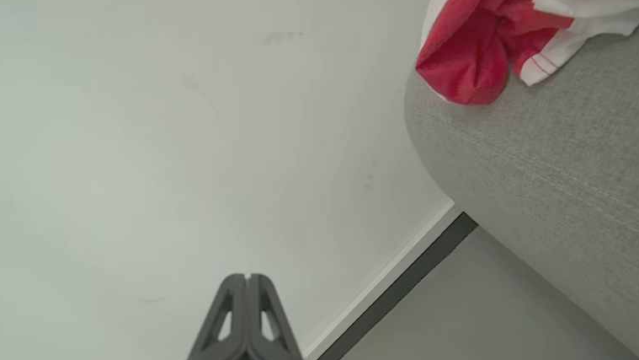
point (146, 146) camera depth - 53.7 centimetres
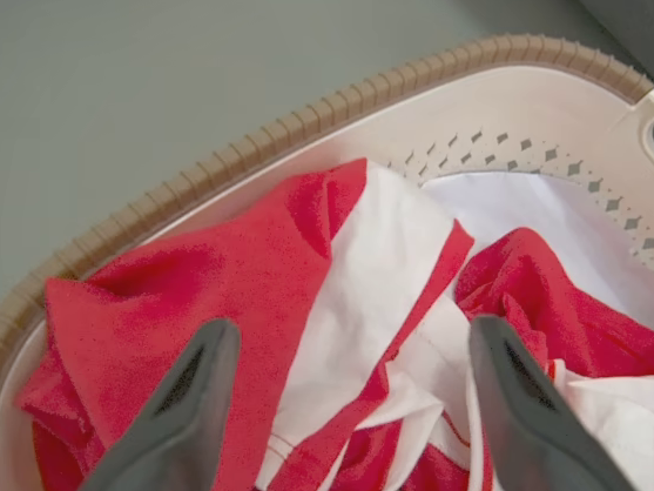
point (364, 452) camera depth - 19.3 centimetres
